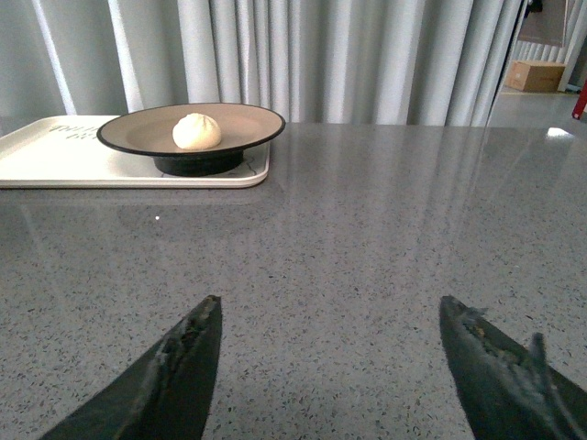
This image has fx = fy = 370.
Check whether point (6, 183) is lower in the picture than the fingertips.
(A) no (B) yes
A
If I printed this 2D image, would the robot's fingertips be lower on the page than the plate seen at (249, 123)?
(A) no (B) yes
B
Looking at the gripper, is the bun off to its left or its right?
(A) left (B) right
A
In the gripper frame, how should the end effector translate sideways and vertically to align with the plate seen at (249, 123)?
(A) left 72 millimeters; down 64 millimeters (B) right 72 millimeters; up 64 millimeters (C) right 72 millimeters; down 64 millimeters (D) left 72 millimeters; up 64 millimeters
A
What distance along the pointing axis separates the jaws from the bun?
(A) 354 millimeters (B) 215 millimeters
A
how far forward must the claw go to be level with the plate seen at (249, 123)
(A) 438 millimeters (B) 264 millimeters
A
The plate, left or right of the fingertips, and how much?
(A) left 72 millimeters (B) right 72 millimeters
A
